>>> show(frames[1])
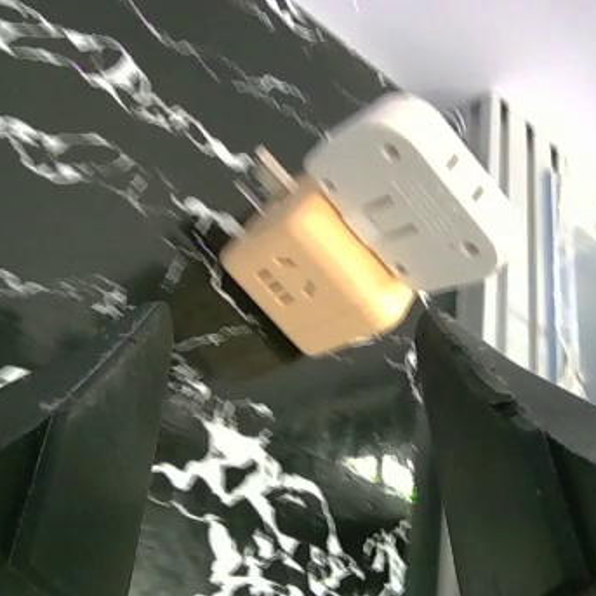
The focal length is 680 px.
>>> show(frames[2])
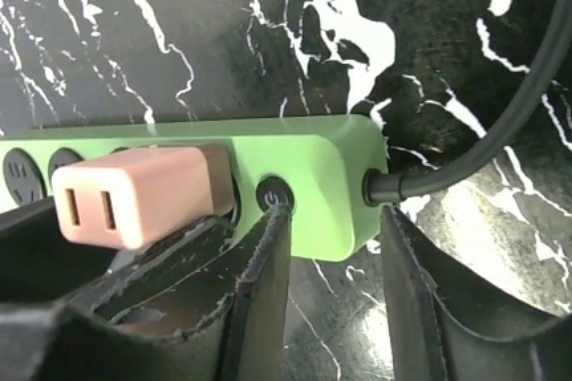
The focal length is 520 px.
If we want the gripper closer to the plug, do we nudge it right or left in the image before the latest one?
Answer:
Right
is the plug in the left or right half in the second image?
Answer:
Left
